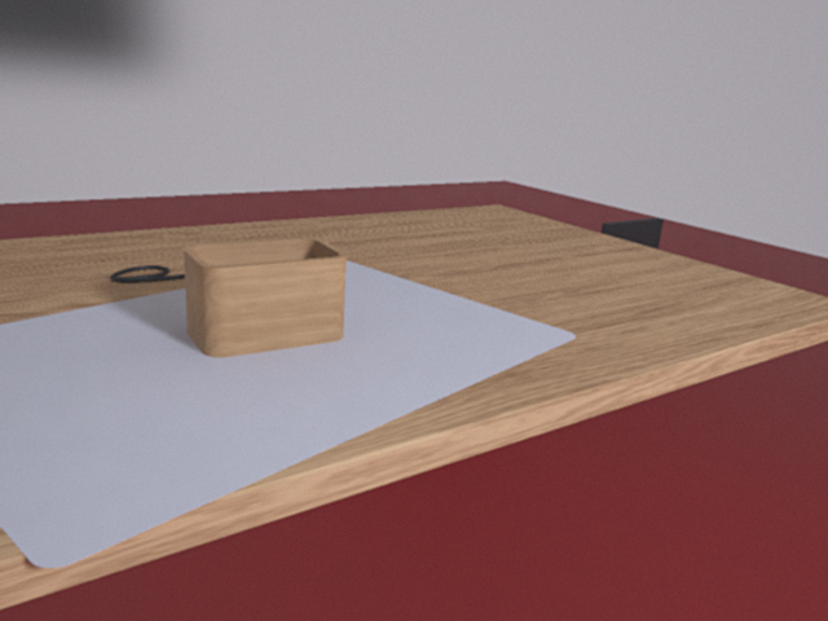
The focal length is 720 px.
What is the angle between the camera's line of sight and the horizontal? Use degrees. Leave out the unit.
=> 19
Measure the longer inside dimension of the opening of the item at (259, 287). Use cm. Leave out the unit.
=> 12.5
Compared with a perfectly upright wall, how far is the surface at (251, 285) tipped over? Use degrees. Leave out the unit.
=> 0
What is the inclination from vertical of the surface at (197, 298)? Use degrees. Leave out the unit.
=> 0
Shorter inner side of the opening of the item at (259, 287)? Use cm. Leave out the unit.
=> 7.2
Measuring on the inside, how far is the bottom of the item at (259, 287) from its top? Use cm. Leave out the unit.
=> 7.6
